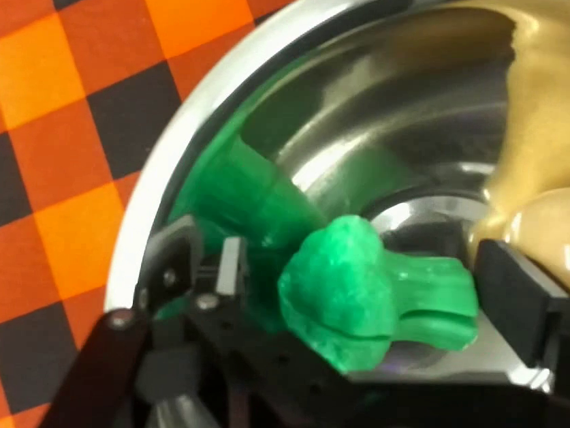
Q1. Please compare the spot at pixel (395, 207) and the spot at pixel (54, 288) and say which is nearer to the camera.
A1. It looks like the spot at pixel (395, 207) is nearer.

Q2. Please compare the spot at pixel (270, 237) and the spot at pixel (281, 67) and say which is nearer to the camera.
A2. It looks like the spot at pixel (281, 67) is nearer.

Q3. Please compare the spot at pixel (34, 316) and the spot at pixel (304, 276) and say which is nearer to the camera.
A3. It looks like the spot at pixel (304, 276) is nearer.

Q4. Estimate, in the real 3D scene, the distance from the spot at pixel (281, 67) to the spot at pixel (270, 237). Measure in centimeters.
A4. Straight line: 5.6cm.

